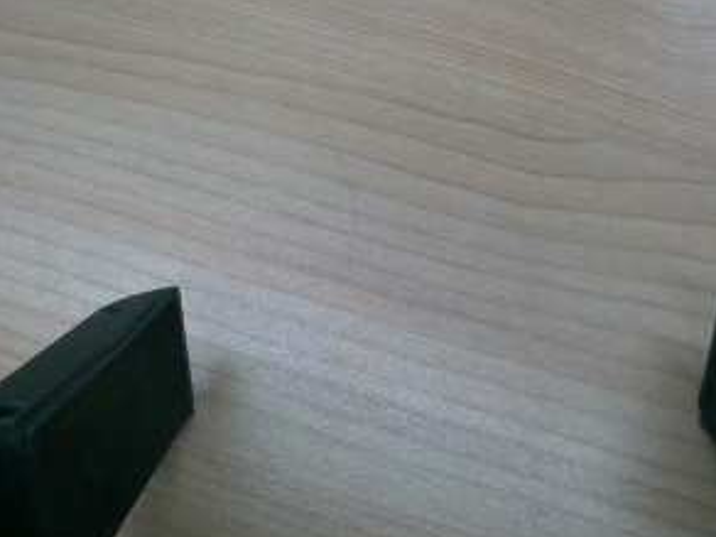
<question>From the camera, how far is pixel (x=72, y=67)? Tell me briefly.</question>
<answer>The range from the camera to pixel (x=72, y=67) is 14.6 cm.</answer>
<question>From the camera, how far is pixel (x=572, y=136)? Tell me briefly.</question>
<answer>The range from the camera to pixel (x=572, y=136) is 12.7 cm.</answer>
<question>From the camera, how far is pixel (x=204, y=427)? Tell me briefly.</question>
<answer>The range from the camera to pixel (x=204, y=427) is 10.6 cm.</answer>
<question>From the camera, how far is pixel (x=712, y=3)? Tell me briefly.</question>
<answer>The range from the camera to pixel (x=712, y=3) is 14.0 cm.</answer>
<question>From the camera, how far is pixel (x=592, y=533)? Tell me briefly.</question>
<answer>The range from the camera to pixel (x=592, y=533) is 9.3 cm.</answer>
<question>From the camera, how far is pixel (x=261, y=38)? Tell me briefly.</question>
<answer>The range from the camera to pixel (x=261, y=38) is 14.5 cm.</answer>
